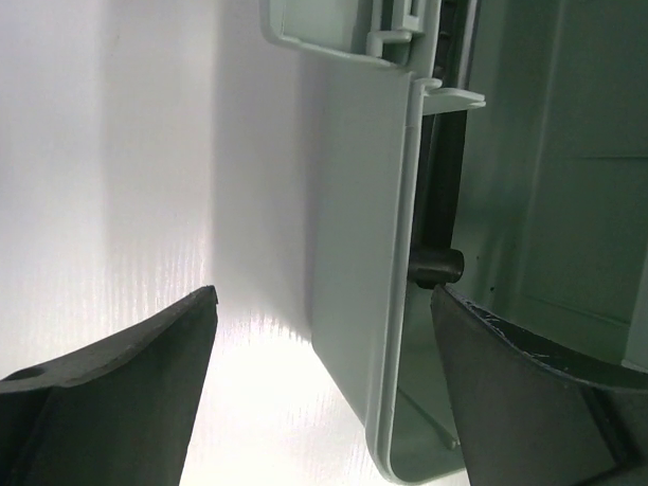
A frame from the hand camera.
<question>2 inches — is the spot at pixel [127, 345] closer than that to the camera?</question>
<answer>No.</answer>
<question>From this vantage point, how far off is the spot at pixel [270, 445]? In inches, please.</question>
<answer>10.4</answer>
<question>Can you tell how much farther the camera is from the spot at pixel [486, 264] than from the spot at pixel [109, 403]? In inches, please.</question>
<answer>9.3</answer>
<question>How far away does the spot at pixel [601, 136] sit from the point where this was shot? In inches, please.</question>
<answer>10.8</answer>
<question>How far back from the lens is the spot at pixel [581, 302]? In inches, please.</question>
<answer>11.2</answer>
<question>distance camera the spot at pixel [312, 305]
In inches, please.</question>
<answer>10.2</answer>
